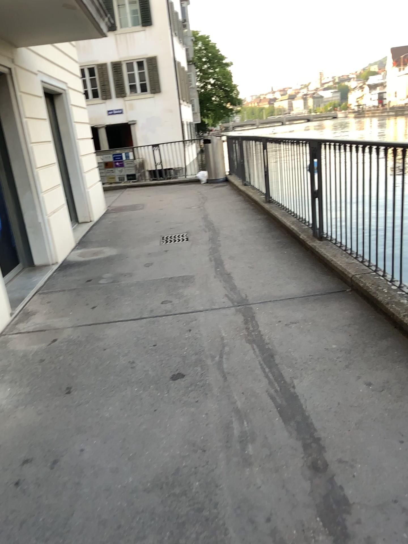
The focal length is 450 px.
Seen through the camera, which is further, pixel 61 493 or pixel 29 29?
pixel 29 29

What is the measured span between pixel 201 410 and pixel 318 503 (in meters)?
0.79

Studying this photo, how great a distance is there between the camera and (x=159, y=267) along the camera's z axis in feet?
15.6

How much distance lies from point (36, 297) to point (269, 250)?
2.42 m

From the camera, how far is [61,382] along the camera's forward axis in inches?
107

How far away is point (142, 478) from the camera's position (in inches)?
75.2

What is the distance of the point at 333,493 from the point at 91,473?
1016 mm

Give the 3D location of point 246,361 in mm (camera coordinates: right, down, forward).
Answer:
(253, 551, 2740)

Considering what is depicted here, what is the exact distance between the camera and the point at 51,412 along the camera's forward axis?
2.44m

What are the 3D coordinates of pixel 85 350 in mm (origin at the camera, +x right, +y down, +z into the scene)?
(-822, 551, 3102)

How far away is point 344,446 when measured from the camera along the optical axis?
1.95 meters

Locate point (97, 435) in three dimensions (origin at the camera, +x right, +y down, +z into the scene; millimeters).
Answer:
(-523, 808, 2209)

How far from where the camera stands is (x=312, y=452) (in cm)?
193

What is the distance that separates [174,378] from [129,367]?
0.34m

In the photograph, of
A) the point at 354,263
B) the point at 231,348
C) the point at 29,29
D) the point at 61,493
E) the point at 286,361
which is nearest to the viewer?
the point at 61,493

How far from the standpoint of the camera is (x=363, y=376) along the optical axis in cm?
244

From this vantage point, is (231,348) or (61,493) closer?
(61,493)

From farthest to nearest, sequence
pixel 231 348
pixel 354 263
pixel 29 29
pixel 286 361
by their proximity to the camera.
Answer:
1. pixel 29 29
2. pixel 354 263
3. pixel 231 348
4. pixel 286 361

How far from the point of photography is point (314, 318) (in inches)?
125

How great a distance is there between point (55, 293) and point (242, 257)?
6.27 feet

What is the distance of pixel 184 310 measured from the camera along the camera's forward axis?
3615 millimetres

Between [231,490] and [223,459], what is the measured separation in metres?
0.18
